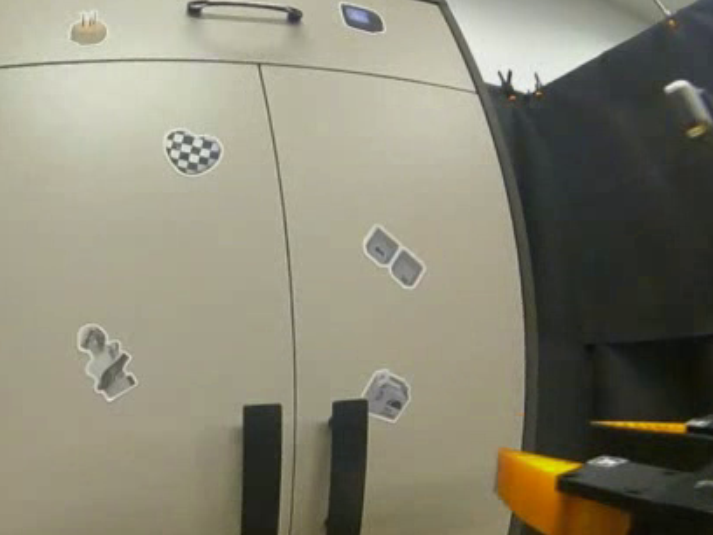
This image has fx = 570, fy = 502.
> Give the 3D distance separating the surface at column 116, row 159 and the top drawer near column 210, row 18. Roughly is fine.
20cm
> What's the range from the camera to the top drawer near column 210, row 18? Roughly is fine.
Around 48cm.
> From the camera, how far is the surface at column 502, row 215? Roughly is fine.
Close to 56cm.
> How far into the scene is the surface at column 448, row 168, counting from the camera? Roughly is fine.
Its depth is about 56cm.
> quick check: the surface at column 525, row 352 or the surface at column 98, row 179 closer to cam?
It looks like the surface at column 98, row 179 is nearer.
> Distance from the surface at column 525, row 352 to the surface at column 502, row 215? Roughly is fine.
Roughly 15cm.
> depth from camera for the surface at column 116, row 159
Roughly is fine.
Roughly 41cm from the viewpoint.
